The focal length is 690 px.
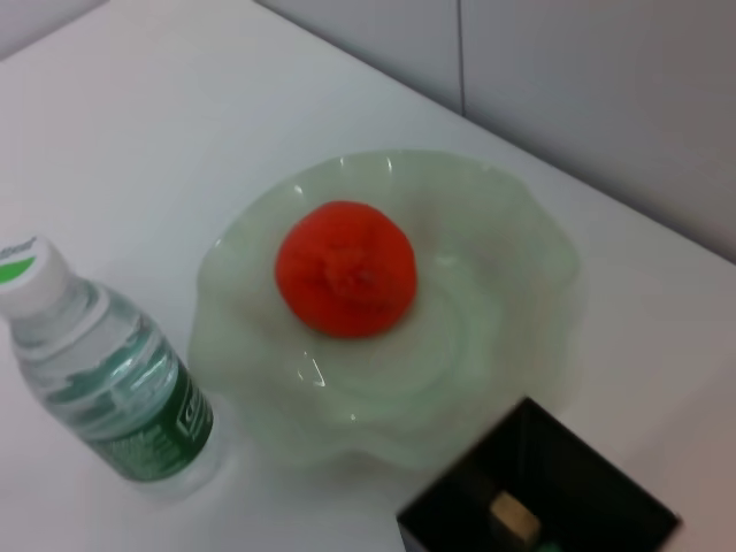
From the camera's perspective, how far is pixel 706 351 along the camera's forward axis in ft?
1.294

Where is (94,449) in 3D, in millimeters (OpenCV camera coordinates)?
(-133, 82, 334)

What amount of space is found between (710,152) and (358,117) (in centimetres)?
26.3

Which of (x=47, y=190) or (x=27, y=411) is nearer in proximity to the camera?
(x=27, y=411)

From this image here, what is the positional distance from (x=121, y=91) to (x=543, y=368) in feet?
1.469

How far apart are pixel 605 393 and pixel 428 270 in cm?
12.9

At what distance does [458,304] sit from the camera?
43.0 centimetres

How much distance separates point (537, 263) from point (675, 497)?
0.481 ft

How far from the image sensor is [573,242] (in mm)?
455

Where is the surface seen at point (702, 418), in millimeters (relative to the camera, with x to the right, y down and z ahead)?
(173, 74, 372)

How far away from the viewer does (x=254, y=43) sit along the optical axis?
63.8cm

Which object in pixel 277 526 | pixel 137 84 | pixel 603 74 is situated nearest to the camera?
pixel 277 526

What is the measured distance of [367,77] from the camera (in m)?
0.585

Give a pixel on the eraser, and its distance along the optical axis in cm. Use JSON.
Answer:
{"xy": [514, 515], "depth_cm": 32.5}

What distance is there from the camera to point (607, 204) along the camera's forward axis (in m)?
0.466

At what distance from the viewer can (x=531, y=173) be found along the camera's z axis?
1.614 ft

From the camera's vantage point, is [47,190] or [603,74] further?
[47,190]

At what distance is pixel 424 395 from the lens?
1.313 feet
